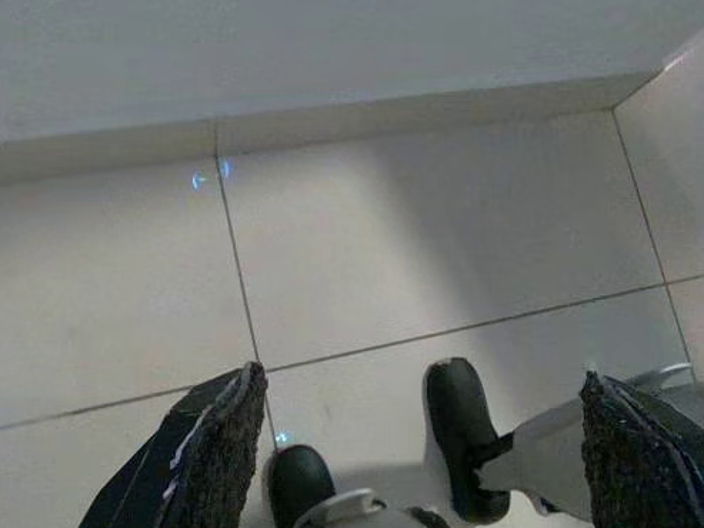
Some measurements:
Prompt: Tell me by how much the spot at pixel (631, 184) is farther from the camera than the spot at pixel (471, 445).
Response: 21.4 centimeters

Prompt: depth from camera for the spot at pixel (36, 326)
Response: 60.9 centimeters

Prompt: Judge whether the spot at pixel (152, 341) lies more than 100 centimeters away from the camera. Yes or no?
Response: no

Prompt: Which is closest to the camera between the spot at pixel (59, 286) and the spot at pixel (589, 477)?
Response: the spot at pixel (589, 477)

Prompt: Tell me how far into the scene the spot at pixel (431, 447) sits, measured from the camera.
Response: 66.5 centimeters

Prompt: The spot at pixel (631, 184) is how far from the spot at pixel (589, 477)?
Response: 85.9 centimeters

